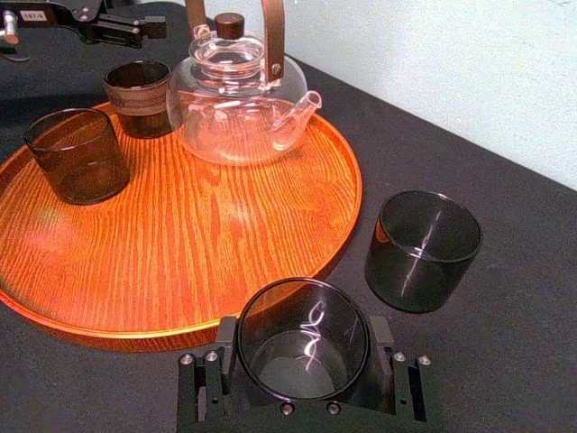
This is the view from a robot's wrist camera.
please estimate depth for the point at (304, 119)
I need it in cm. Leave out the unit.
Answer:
31.5
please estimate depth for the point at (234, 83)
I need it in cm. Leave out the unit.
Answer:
31.2
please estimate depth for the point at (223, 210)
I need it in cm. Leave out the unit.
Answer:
31.6
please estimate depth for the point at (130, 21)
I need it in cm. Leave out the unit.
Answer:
32.9
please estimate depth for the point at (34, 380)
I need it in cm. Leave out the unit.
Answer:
21.2
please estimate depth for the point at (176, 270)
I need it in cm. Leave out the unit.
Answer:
27.0
